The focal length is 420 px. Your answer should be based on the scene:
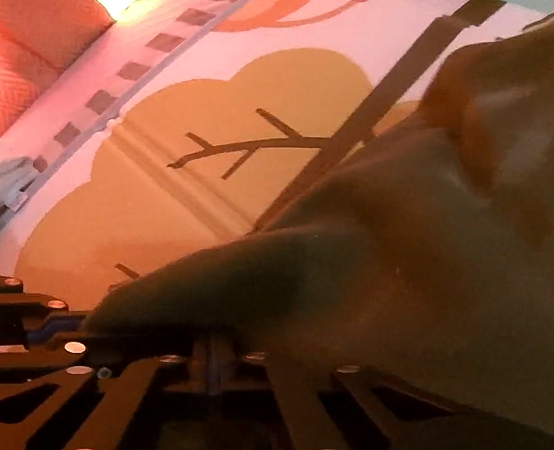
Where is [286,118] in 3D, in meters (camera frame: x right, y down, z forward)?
(0.008, -0.080, 0.309)

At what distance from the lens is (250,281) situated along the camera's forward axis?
0.448 ft

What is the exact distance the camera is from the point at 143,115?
358mm

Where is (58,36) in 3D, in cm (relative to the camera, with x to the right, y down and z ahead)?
(-29.0, -26.8, 48.1)

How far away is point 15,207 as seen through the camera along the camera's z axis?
0.344m

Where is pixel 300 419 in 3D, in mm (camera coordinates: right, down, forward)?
(5, 33, 67)

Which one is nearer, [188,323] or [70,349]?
[70,349]

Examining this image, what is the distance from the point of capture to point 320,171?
11.02 inches

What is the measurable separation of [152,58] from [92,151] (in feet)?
0.461

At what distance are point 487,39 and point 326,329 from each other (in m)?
0.314

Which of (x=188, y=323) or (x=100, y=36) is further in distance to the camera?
(x=100, y=36)

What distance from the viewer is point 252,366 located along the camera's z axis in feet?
0.308

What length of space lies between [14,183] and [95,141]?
9.4 centimetres

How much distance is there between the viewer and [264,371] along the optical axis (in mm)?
90

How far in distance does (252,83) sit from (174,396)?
29.7 cm

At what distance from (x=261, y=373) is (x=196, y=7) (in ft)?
1.580

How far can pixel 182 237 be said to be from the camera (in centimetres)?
28.6

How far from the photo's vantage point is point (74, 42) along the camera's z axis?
19.97 inches

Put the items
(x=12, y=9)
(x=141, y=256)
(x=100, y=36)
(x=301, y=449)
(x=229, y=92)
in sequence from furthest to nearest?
(x=100, y=36)
(x=12, y=9)
(x=229, y=92)
(x=141, y=256)
(x=301, y=449)

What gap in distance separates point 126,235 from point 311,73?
0.194 meters

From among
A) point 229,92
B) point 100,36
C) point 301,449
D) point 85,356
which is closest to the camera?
point 301,449

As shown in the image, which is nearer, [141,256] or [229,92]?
[141,256]

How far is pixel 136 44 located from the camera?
45.7 cm
